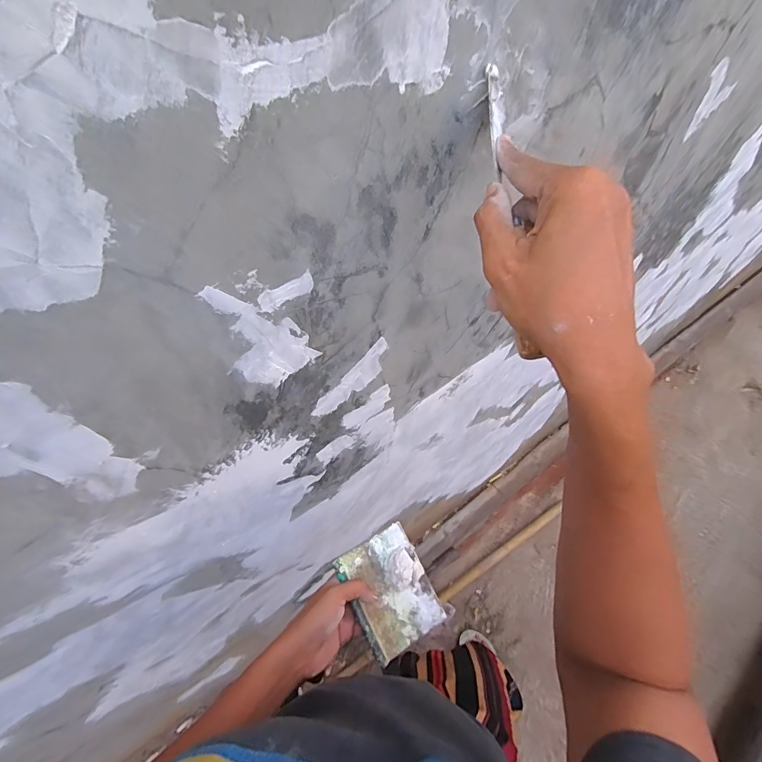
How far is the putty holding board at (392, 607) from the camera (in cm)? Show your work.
Edges: (363, 543), (414, 643)
Actual size ~ 12.4 cm
Size in the image = sqrt((414 - 363)**2 + (643 - 543)**2) = 112 px
Focal length ~ 420 px
Distance from the camera = focal length * actual size / size in the image = 420 * 12.4 / 112 = 46.5 cm
